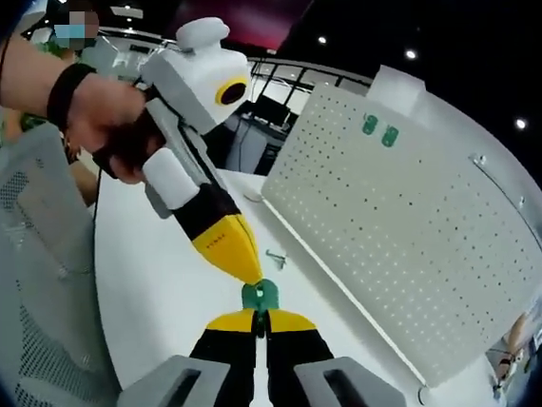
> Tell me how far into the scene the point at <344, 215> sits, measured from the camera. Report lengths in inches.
approx. 15.9 in
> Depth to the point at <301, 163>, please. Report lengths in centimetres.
approx. 48.9 cm
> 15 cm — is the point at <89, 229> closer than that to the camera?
no
